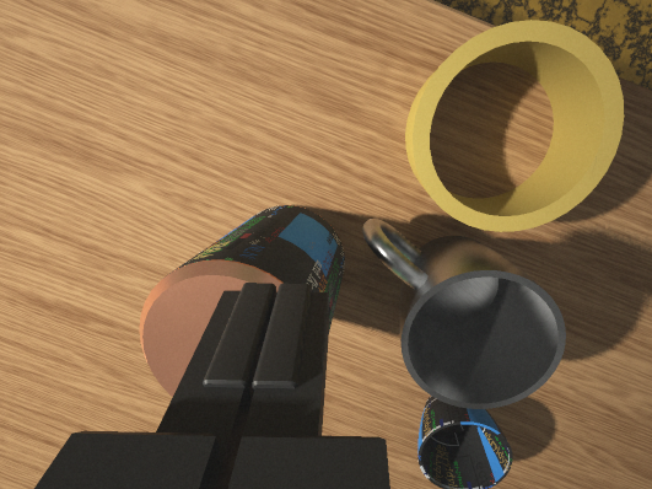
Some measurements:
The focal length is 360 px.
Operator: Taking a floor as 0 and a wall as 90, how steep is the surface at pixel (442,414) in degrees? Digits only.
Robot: 81
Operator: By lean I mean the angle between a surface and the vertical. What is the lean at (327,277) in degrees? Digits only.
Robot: 0
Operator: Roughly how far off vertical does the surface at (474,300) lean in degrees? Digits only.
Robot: 90
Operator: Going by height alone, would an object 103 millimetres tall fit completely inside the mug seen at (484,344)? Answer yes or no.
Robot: no
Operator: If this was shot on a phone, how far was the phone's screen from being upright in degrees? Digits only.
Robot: 70
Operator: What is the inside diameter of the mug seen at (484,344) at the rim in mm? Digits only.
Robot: 68
